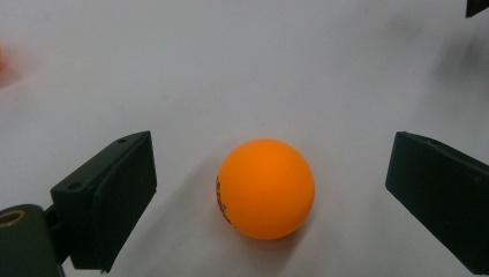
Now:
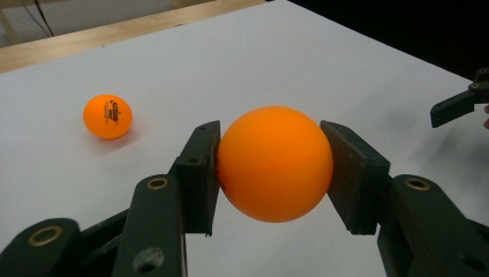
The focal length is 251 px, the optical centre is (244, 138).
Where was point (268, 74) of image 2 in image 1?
out of view
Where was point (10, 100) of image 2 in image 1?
out of view
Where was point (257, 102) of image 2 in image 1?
[215, 18]
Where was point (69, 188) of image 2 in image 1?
out of view
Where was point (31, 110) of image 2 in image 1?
out of view
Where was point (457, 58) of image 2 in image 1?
out of view
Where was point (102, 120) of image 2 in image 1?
out of view
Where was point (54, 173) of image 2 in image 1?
out of view
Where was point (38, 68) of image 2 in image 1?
out of view
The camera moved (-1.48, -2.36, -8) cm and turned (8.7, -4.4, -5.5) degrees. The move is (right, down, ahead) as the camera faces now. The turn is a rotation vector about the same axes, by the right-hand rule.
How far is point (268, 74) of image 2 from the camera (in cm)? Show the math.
Match in image 1: out of view, so can't triangulate
Estimated depth ≈ 34.1 cm
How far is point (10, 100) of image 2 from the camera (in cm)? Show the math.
Match in image 1: out of view, so can't triangulate
Estimated depth ≈ 25.5 cm
